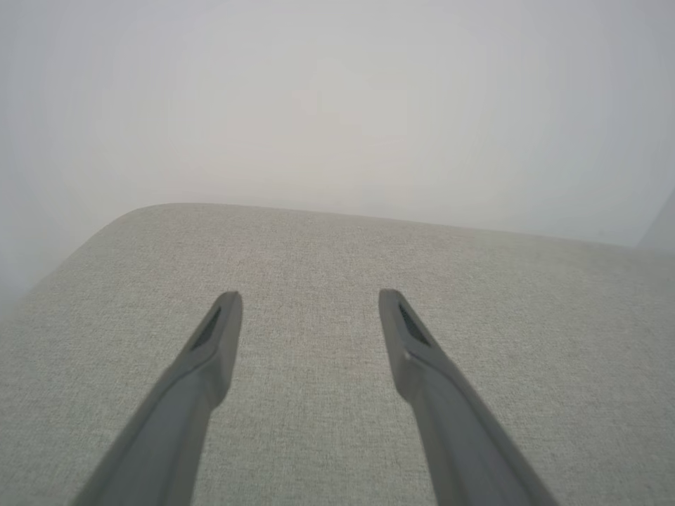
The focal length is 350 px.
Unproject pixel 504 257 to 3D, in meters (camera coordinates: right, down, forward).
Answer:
(0.183, 0.005, 0.391)

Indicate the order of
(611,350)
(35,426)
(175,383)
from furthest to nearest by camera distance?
(611,350) > (35,426) > (175,383)

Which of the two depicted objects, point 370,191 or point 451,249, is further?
point 370,191

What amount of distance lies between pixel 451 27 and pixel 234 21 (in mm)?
330

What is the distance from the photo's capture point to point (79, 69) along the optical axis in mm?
497

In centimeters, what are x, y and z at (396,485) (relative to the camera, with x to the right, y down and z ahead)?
(3.4, 13.5, 20.3)

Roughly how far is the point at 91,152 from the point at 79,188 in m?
0.081

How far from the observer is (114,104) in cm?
53.1

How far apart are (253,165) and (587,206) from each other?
2.224ft

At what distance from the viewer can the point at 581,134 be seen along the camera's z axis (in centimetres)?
64.1

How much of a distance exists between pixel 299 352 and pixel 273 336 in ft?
0.085

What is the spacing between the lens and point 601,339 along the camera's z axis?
0.978 ft

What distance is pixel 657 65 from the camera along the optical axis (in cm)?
58.4

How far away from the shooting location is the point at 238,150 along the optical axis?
59.0 cm

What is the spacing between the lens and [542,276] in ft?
1.200

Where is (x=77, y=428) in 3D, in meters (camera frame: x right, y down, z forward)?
(-0.159, 0.108, 0.198)

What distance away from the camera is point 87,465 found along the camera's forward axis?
7.20 inches

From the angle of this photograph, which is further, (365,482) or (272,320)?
(272,320)

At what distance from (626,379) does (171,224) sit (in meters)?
0.475

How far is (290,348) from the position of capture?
267 mm

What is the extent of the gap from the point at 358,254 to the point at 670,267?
1.191 ft

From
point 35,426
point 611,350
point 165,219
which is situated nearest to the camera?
point 35,426

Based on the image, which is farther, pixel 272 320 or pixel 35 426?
pixel 272 320
